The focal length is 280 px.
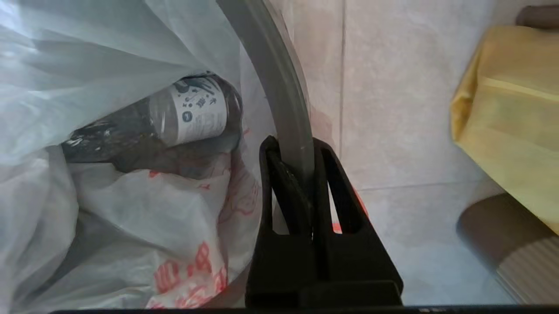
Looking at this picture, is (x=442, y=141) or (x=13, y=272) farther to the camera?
(x=442, y=141)

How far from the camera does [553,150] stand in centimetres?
28.8

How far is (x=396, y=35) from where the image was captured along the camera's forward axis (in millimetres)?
351

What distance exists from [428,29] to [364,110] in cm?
12.5

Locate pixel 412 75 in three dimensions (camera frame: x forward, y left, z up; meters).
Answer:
(0.376, -0.179, 0.111)

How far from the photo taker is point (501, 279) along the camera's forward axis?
402 millimetres

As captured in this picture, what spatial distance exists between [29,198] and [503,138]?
1.462ft

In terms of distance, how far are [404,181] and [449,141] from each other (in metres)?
0.088

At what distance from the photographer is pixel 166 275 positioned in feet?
0.511

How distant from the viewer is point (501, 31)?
0.342 metres

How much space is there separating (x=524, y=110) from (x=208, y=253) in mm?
351

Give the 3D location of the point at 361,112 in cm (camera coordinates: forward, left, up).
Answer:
(39.8, -11.7, 6.5)

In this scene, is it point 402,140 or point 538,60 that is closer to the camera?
point 538,60

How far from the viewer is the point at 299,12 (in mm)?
341

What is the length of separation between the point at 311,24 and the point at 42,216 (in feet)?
1.066

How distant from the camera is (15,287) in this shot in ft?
0.476

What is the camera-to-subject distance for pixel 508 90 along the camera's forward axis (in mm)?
308

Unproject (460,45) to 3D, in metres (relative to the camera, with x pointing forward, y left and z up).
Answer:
(0.359, -0.235, 0.146)

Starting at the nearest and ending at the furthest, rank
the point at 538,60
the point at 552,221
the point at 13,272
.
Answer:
the point at 13,272 → the point at 538,60 → the point at 552,221

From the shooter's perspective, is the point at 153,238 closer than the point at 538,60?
Yes

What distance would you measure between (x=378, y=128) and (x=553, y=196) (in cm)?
21.2

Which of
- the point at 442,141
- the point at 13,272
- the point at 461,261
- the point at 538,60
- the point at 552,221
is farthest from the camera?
the point at 461,261

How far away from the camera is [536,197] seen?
33.9 cm
